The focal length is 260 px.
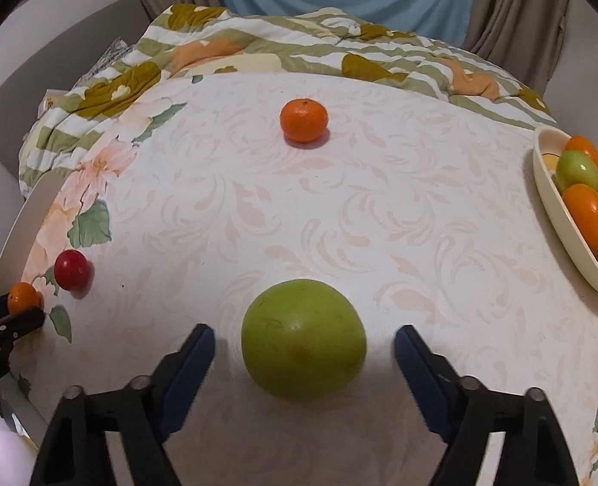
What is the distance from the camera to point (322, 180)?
0.568 ft

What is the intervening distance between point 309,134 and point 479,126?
7.23 inches

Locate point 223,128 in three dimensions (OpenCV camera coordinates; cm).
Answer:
(-6.6, -10.2, 21.1)

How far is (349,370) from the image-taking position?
8.9 cm

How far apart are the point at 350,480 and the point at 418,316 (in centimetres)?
9.4

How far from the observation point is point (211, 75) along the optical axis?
0.27 meters

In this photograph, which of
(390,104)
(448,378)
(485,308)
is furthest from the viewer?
(390,104)

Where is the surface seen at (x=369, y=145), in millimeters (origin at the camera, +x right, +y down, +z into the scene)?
(54, -76, 188)

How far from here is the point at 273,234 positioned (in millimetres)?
156

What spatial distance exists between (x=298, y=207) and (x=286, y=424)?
4.90 inches

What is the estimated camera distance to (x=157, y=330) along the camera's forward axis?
132 mm

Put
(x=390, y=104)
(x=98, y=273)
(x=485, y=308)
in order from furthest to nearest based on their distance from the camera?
(x=390, y=104), (x=98, y=273), (x=485, y=308)

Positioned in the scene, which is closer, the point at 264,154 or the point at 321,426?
the point at 321,426

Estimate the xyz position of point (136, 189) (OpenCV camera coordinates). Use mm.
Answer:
(-136, -46, 187)

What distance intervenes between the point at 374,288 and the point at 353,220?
0.04m

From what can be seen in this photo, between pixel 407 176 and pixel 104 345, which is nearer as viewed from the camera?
pixel 104 345

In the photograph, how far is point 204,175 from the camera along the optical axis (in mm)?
185

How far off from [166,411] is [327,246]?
0.12 metres

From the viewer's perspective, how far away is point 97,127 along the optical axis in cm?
58.2

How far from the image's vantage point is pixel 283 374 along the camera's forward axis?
84 millimetres

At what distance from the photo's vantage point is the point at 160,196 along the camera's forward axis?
179 millimetres

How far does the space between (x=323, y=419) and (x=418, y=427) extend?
5.0 centimetres

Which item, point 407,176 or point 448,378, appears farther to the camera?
point 407,176
